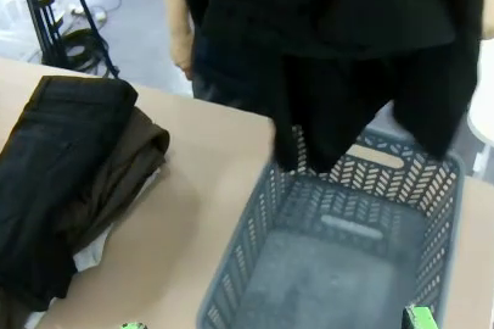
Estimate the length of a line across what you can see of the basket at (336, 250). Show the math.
Real span ≈ 22.3 cm
Edge pixels: (238, 226), (446, 295)
Apparent span = √((446 − 238)² + (295 − 226)²) = 219 px
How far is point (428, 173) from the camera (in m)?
0.547
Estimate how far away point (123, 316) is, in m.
0.514
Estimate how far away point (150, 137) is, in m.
0.568
